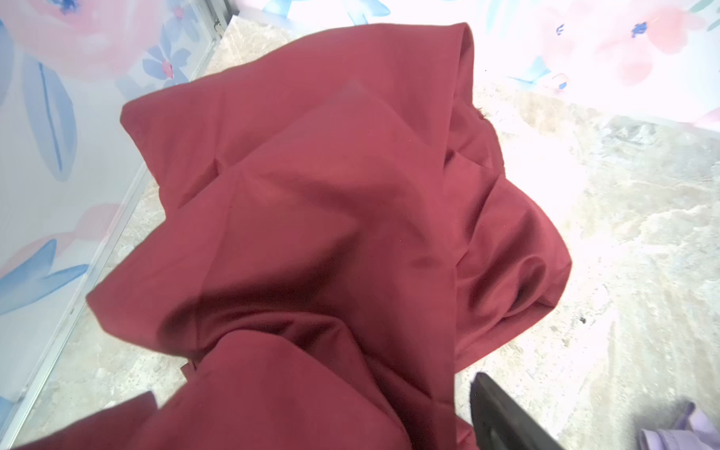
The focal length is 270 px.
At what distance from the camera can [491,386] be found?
0.081 metres

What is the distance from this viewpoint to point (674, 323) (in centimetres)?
23.2

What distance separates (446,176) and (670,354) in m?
0.243

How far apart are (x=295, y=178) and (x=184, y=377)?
0.602 feet

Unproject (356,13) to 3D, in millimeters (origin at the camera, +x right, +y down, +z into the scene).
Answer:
(-4, -229, 317)

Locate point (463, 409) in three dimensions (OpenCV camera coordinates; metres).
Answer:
(0.082, 0.137, 0.205)

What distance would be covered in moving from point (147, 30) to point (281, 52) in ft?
0.599

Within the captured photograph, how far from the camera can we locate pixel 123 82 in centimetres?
26.6

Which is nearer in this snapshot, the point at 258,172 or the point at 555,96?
the point at 258,172

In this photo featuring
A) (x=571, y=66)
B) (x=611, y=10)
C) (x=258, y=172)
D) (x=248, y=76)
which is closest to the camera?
(x=258, y=172)

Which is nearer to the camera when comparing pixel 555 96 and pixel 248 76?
pixel 248 76

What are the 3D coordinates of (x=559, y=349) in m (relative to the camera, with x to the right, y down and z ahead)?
(0.169, 0.099, 0.221)

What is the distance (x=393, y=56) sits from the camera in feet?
0.664

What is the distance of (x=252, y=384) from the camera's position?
88mm

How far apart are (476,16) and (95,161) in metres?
0.403

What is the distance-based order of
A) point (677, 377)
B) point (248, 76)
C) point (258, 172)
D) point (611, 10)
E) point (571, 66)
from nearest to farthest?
point (258, 172)
point (248, 76)
point (677, 377)
point (611, 10)
point (571, 66)

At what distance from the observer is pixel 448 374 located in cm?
10.8

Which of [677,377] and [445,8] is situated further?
[445,8]

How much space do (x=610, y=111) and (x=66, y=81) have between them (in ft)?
1.732

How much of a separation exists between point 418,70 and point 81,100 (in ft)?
0.940

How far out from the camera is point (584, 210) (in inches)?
10.30

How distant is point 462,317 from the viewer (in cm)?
20.3

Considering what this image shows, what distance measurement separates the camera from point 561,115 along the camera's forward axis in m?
0.296
